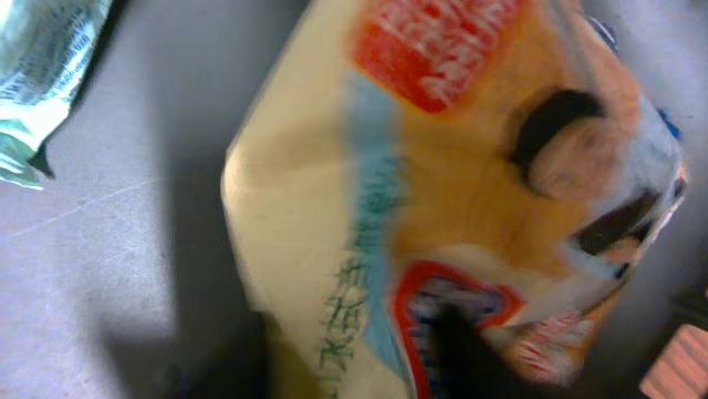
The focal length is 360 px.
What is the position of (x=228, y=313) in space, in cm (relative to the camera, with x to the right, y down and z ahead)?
(-3.3, 2.9, 9.4)

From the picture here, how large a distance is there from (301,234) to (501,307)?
0.172ft

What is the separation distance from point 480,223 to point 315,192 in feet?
0.125

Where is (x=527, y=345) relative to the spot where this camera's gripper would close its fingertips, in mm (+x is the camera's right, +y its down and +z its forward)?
(47, 6, 2)

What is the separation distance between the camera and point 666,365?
0.357 feet

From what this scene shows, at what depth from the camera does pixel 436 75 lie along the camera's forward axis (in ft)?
0.246

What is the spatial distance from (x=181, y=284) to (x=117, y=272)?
0.015 metres

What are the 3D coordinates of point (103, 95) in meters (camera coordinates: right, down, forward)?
(-0.057, -0.024, 0.081)

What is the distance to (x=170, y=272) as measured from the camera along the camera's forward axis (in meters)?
0.090

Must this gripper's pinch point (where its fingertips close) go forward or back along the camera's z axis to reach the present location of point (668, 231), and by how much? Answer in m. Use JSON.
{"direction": "forward", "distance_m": 0.018}

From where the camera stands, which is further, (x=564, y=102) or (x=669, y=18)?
(x=669, y=18)

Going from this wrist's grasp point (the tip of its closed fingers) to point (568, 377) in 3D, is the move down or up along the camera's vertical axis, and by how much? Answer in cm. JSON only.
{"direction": "down", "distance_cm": 2.1}

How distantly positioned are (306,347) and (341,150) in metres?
0.044

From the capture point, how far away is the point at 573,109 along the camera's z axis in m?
0.083

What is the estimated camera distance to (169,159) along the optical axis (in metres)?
0.086

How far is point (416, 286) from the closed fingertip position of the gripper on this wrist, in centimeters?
2.5

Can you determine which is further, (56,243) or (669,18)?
(669,18)

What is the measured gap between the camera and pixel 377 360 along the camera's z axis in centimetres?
7.9

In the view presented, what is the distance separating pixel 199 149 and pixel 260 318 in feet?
0.141

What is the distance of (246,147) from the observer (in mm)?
76

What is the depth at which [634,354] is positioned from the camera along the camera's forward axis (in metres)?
0.112

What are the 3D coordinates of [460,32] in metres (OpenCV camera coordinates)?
(0.022, -0.035, 0.075)

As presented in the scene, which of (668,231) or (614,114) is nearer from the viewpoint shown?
(614,114)

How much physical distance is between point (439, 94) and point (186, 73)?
5.9cm

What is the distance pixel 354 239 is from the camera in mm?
76
